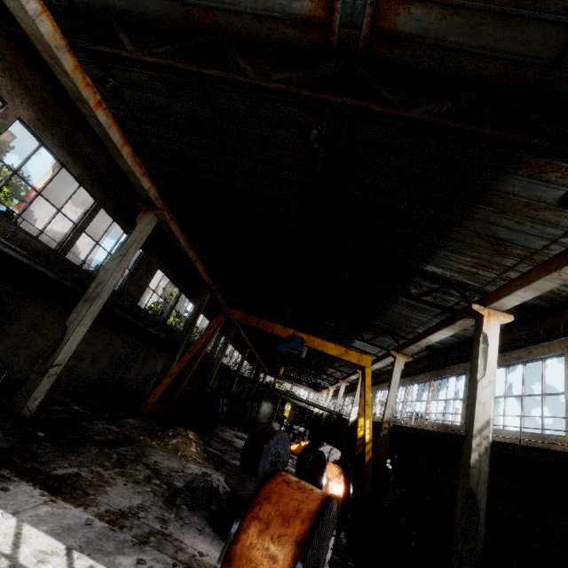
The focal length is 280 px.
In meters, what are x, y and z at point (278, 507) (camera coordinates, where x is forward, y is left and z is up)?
(3.56, 0.07, -2.80)

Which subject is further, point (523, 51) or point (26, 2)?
point (26, 2)

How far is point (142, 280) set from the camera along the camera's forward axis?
53.1 ft

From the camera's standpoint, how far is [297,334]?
55.3ft

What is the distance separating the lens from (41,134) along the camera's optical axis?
29.7 feet

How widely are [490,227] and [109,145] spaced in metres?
11.6

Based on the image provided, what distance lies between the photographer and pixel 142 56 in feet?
20.0

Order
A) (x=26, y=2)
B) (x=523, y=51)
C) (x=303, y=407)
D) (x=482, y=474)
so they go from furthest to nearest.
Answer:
(x=303, y=407)
(x=482, y=474)
(x=26, y=2)
(x=523, y=51)

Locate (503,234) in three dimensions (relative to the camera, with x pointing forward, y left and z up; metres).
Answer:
(8.47, -6.55, 1.47)

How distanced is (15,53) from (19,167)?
119 inches

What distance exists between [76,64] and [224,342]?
2185 centimetres

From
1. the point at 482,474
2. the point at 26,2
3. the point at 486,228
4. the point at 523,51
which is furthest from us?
the point at 486,228

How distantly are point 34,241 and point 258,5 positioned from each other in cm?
1007

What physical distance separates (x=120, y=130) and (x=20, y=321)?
7.83 m

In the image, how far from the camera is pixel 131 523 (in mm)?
5418

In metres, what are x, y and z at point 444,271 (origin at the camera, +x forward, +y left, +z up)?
(11.06, -6.24, 0.50)

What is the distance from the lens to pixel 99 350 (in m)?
14.6

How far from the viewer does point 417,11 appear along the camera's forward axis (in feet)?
16.3

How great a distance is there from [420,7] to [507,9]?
133 cm

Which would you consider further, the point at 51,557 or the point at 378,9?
the point at 378,9

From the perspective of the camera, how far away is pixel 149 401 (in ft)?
46.6

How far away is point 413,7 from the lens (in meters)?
4.95

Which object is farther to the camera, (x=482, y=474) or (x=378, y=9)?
(x=482, y=474)
